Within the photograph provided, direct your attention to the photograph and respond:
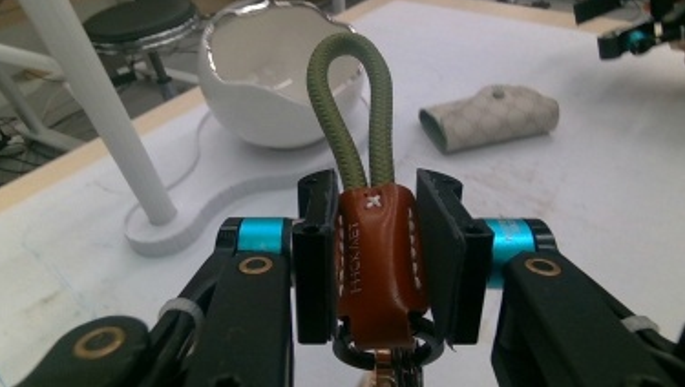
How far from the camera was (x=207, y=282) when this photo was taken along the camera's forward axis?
0.262ft

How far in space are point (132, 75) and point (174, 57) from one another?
8.97 inches

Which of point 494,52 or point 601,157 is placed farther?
point 494,52

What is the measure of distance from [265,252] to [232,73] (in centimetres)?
29.7

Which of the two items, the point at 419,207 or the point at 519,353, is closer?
the point at 519,353

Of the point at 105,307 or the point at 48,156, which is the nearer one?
the point at 105,307

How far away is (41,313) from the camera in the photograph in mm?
252

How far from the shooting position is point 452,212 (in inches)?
3.45

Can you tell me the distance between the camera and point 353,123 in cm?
37.5

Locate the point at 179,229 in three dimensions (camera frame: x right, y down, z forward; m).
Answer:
(-0.117, 0.026, 0.283)

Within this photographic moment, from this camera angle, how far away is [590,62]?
1.540ft

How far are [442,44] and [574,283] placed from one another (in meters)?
0.527

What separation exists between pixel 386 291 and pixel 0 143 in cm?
197.0

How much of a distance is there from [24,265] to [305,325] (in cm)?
30.0

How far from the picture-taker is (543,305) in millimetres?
64

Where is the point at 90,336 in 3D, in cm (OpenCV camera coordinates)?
(-3.8, 2.2, 5.8)

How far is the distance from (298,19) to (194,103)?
180 mm

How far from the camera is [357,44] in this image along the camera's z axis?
12.5cm

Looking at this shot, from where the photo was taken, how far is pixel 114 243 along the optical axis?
295mm

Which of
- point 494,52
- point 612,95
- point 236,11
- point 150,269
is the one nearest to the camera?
point 150,269

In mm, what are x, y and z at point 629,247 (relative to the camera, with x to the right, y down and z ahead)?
(193, 36, 265)

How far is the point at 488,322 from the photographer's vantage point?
22.9cm

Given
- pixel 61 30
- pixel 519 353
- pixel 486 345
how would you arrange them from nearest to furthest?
pixel 519 353 < pixel 61 30 < pixel 486 345
